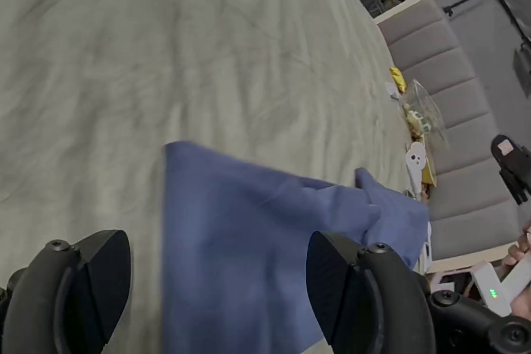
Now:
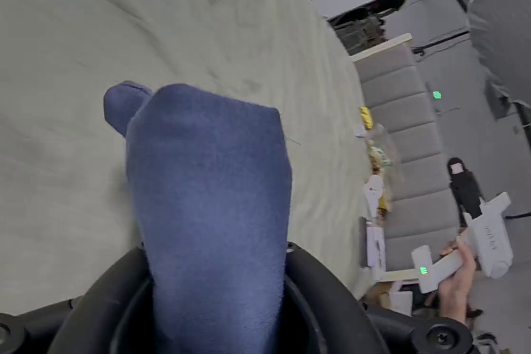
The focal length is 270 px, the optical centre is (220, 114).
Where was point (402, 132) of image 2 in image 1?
[440, 94]
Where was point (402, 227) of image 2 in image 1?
[448, 206]
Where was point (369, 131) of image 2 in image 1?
[403, 93]
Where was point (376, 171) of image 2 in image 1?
[416, 139]
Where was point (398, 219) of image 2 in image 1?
[443, 196]
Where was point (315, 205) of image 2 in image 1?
[346, 160]
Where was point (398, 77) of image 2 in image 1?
[427, 34]
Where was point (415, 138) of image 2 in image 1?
[455, 98]
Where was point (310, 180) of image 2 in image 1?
[336, 124]
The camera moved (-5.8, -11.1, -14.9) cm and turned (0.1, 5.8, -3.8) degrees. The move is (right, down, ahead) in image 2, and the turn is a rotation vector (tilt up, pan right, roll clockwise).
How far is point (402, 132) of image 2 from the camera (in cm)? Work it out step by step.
Same point in image 1: (440, 94)
Lens distortion: too large to triangulate
Estimated depth ≈ 108.0 cm
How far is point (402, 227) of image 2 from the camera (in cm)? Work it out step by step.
Same point in image 1: (448, 206)
Lens distortion: too large to triangulate
Estimated depth ≈ 91.9 cm
